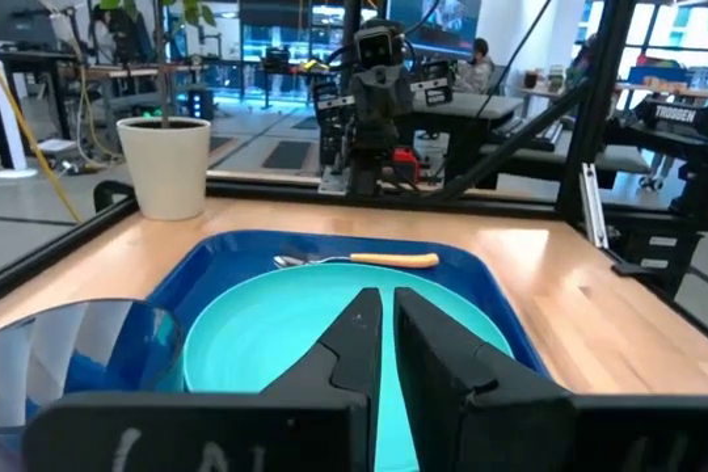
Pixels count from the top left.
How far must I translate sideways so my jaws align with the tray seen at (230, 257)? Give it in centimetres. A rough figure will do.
left 16 centimetres

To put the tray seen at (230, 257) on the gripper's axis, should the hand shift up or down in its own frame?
down

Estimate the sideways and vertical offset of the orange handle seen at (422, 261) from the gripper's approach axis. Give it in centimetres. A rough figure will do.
right 9 centimetres, down 15 centimetres

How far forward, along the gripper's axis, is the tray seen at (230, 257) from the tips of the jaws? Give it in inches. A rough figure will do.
around 16 inches

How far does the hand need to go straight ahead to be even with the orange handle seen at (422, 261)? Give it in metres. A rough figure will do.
around 0.40 metres

